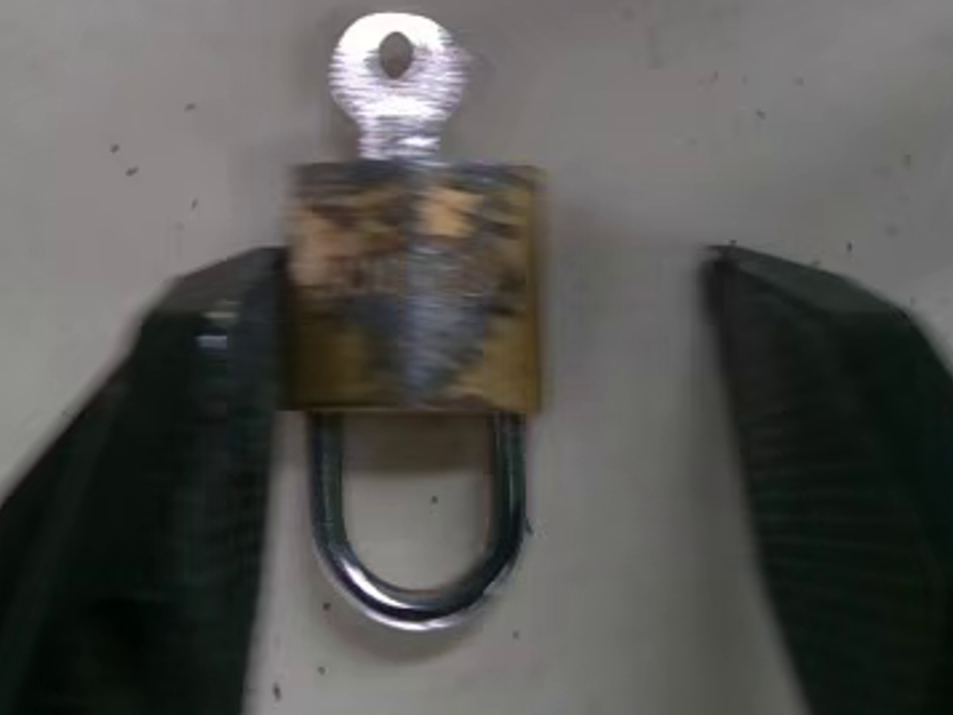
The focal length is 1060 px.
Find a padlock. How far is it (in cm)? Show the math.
Pixel: (412, 265)
Edge pixels: (289, 321), (540, 321)
Size in the image = 540 − 289 = 251 px
Real size ≈ 2.3 cm
Distance = focal length × real size / size in the image = 1060 × 2.3 / 251 = 9.7 cm
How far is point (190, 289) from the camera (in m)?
0.094
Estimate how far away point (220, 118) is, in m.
0.099
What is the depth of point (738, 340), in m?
0.093
